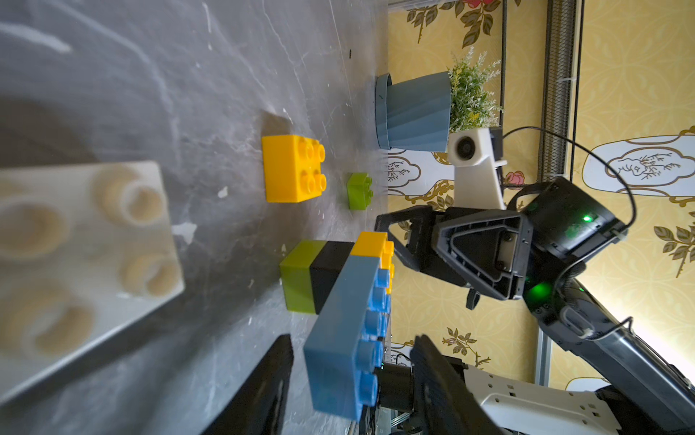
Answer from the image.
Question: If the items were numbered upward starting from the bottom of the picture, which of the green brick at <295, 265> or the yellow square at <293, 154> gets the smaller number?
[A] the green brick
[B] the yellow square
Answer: [A] the green brick

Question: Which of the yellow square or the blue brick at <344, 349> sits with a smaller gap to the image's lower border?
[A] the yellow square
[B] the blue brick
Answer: [B] the blue brick

